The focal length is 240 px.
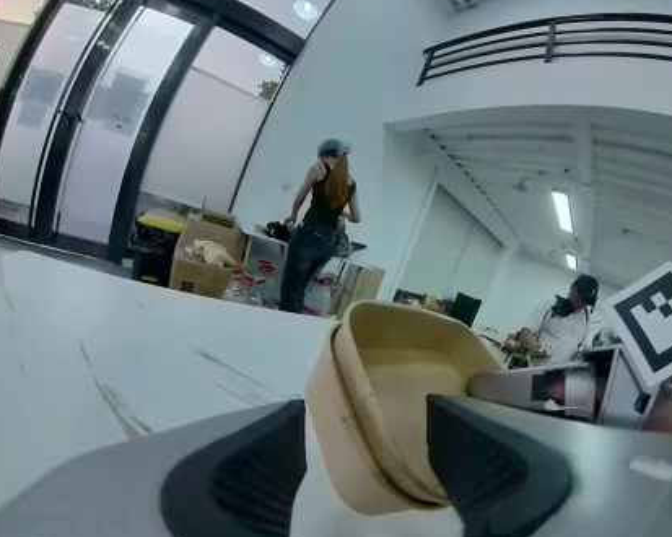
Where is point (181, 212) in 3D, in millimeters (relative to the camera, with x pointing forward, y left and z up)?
(2240, 1530, 561)

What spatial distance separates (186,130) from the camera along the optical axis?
6.719 ft

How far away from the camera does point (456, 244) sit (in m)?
4.387

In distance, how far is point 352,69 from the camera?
2.408 metres

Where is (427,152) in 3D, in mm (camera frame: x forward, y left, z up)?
(3195, -1268, 1683)

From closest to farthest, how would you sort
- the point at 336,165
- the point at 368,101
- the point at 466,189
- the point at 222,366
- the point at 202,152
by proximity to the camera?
the point at 222,366, the point at 336,165, the point at 202,152, the point at 368,101, the point at 466,189

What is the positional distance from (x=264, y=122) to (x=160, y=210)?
1.342m

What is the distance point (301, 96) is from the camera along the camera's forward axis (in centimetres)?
231.0

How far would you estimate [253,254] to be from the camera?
2051 mm

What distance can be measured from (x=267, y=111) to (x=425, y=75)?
6.716 feet

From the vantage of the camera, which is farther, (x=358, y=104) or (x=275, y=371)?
(x=358, y=104)

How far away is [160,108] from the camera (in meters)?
1.837

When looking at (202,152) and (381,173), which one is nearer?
(202,152)

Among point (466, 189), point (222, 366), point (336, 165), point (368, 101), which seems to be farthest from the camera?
point (466, 189)

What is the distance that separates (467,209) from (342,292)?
3.288 m

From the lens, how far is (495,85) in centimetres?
158.4

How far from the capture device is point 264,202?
244.4 centimetres

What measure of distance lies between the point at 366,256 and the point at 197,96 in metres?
2.596

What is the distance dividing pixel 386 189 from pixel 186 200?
2286mm

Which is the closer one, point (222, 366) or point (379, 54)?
point (222, 366)

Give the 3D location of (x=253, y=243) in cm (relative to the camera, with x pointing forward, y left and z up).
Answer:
(205.6, 70.5, 21.7)

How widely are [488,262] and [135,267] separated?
6.273m

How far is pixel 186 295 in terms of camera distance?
0.371 m
